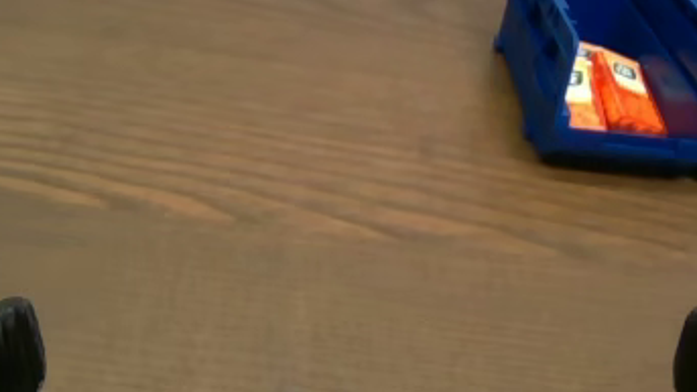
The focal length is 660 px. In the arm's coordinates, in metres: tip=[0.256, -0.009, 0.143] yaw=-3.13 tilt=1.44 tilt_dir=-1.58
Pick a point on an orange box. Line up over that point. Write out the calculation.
Orange box: at (632, 114)
Where the gripper would land: below the picture
Offset right in the picture ~ 0.172 m
Offset up in the picture ~ 0.267 m
Picture right, in the arm's axes = (cos(yaw), sin(yaw)) = (cos(-3.13), sin(-3.13)) = (-1.000, -0.012)
Picture up, in the arm's axes = (-sin(yaw), cos(yaw)) = (0.012, -1.000)
Move = offset right * picture right + offset up * picture up = 0.172 * (-1.000, -0.012) + 0.267 * (0.012, -1.000) = (-0.169, -0.269) m
Target = tip + move = (0.256, -0.009) + (-0.169, -0.269) = (0.087, -0.278) m
Length of the move = sqrt((-0.169)**2 + (-0.269)**2) = 0.318 m
Lined up to begin with (within 0.02 m)? 0.318 >= 0.02, so no
